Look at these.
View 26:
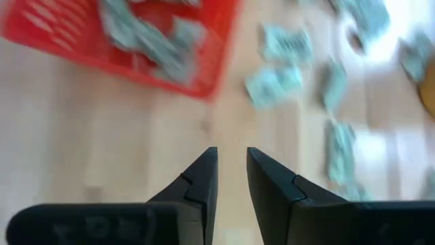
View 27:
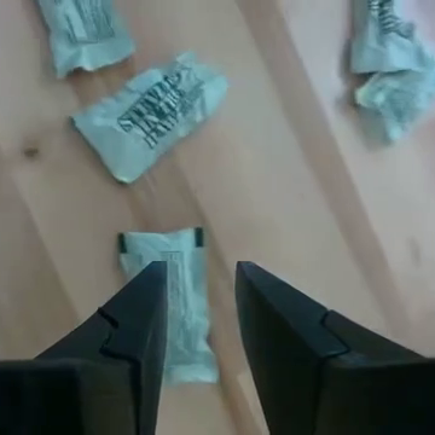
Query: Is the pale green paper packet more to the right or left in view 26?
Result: right
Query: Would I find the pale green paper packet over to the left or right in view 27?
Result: left
